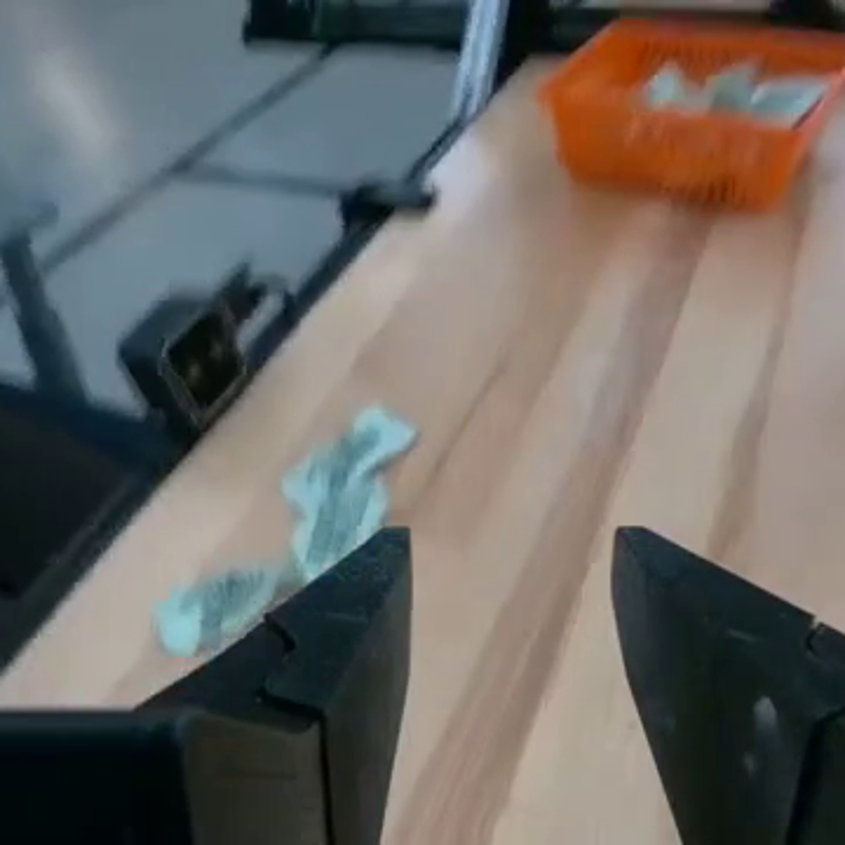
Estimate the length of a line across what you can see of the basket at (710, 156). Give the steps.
Physical size ≈ 14.8 cm
Edge pixels: (542, 100), (823, 123)
Apparent size = √((823 - 542)² + (123 - 100)²) = 282 px
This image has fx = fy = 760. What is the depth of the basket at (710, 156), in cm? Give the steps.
Distance = focal length · physical size / apparent size = 760 · 14.8 / 282 = 39.9 cm
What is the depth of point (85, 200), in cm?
229.1
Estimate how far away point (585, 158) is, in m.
0.45
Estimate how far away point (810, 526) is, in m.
0.28
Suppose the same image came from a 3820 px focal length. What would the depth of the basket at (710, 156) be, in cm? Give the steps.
Distance = focal length · physical size / apparent size = 3820 · 14.8 / 282 = 200.5 cm
